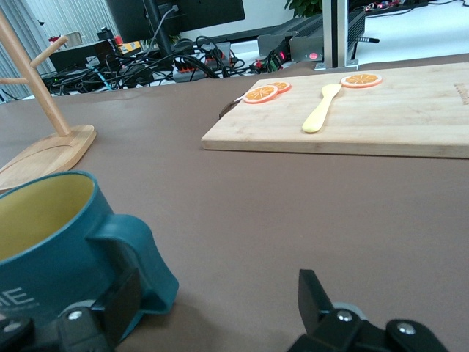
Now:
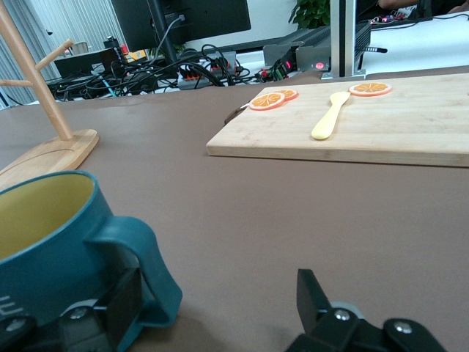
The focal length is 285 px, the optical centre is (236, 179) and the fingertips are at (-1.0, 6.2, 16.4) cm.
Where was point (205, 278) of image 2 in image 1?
[200, 268]
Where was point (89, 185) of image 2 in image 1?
[89, 185]
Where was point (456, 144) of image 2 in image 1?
[439, 135]
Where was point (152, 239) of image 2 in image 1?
[148, 235]
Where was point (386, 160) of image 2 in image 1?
[374, 152]
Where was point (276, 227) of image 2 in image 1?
[269, 219]
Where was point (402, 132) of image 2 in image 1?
[389, 124]
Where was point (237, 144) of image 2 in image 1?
[231, 138]
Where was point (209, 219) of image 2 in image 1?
[205, 212]
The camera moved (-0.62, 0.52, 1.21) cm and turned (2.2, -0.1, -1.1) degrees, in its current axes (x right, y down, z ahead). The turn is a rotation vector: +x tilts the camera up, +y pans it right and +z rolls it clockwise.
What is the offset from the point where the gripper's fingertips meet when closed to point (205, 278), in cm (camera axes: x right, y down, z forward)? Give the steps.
In image 1: (200, 268)
Lens distortion: small
Corrected for the turn = (200, 268) rotated by (-2.2, 0.1, 1.1) degrees = (198, 279)
Disparity in x = 198 - 205 = -7 px, too small to triangulate
Estimated depth ≈ 20.9 cm
Right of the camera = (x - centre x) · depth / focal length = (205 - 236) · 20.9 / 285 = -2.3 cm
Down from the camera = (y - centre y) · depth / focal length = (278 - 179) · 20.9 / 285 = 7.3 cm
From the fingertips = (right, down, depth) - fingertips = (-2.3, 7.3, 20.9) - (-1.0, 6.2, 16.4) = (-1.3, 1.1, 4.5) cm
Between the fingers? no
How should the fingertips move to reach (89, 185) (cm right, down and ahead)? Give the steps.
In image 1: (89, 185)
Lens distortion: small
Corrected for the turn = (89, 185) rotated by (-2.2, 0.1, 1.1) degrees = (89, 193)
Disparity in y = 193 - 185 = 8 px, too small to triangulate
Estimated depth ≈ 17.0 cm
Right of the camera = (x - centre x) · depth / focal length = (89 - 236) · 17.0 / 285 = -8.8 cm
Down from the camera = (y - centre y) · depth / focal length = (185 - 179) · 17.0 / 285 = 0.4 cm
From the fingertips = (right, down, depth) - fingertips = (-8.8, 0.4, 17.0) - (-1.0, 6.2, 16.4) = (-7.8, -5.8, 0.6) cm
Between the fingers? no
